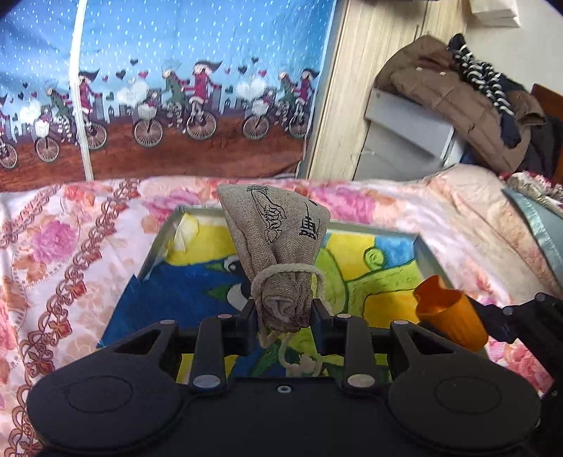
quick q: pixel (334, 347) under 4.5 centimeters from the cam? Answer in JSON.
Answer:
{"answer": false}
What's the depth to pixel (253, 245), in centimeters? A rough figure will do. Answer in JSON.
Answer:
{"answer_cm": 15}
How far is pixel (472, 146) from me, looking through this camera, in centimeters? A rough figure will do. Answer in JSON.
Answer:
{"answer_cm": 59}
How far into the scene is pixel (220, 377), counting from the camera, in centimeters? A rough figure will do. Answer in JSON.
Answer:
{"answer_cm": 6}
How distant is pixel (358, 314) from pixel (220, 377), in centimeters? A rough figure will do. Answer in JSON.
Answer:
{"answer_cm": 22}
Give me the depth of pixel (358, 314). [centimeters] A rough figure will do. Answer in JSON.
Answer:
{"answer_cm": 26}
